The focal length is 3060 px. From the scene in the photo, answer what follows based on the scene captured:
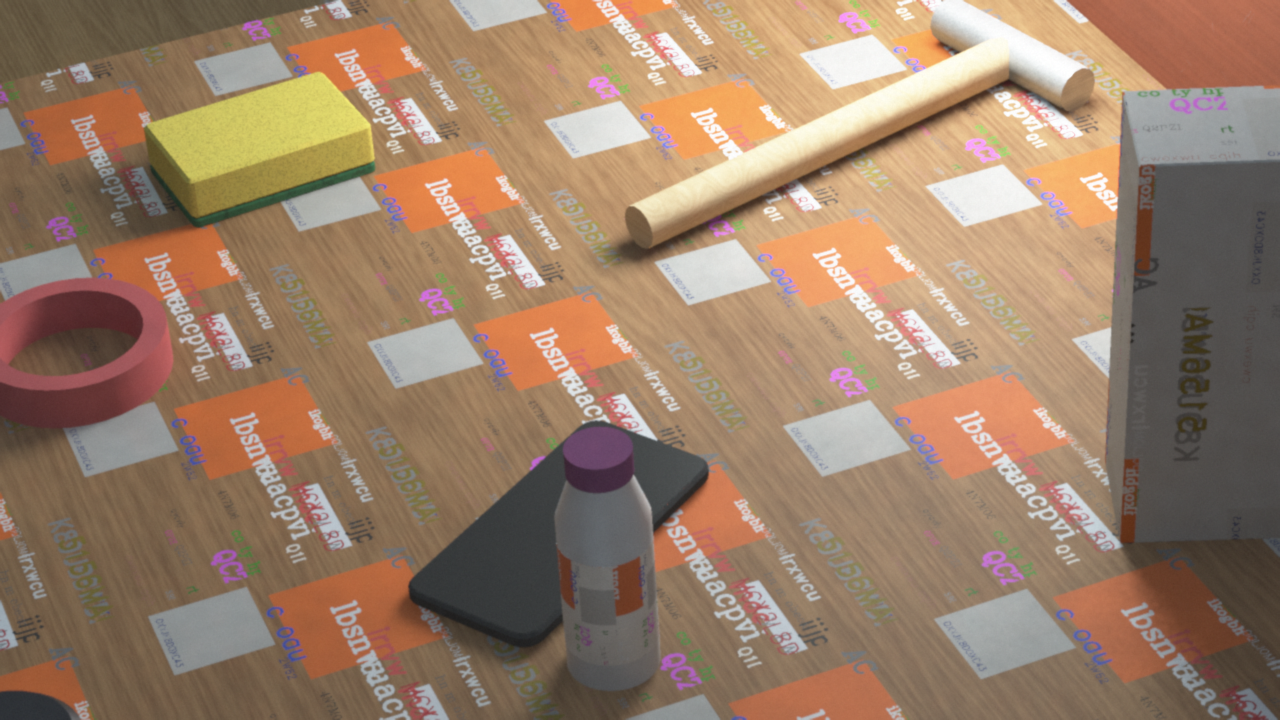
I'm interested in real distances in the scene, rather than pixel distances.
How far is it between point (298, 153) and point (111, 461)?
251 mm

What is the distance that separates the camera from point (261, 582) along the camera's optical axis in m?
1.437

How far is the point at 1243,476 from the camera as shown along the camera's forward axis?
1.403 m

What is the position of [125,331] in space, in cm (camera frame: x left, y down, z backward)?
(27.1, -1.5, -160.9)

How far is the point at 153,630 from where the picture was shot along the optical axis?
1.413 metres

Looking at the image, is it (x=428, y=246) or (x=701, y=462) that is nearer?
(x=701, y=462)

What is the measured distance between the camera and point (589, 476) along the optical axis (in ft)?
4.267

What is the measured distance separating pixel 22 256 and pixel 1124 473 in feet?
2.075

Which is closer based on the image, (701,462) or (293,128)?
(701,462)

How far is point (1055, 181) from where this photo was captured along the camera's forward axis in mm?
1682

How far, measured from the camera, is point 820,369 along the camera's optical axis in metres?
1.551

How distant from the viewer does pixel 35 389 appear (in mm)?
1531

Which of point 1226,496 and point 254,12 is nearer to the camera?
point 1226,496

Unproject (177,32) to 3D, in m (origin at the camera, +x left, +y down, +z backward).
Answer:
(0.495, -0.351, -3.272)

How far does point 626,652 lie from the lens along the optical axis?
1.351 meters

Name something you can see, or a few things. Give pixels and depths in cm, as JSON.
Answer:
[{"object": "sponge", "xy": [259, 149], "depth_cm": 169.1}]

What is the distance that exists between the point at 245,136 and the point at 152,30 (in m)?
1.620

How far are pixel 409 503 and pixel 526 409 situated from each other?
9.1 cm
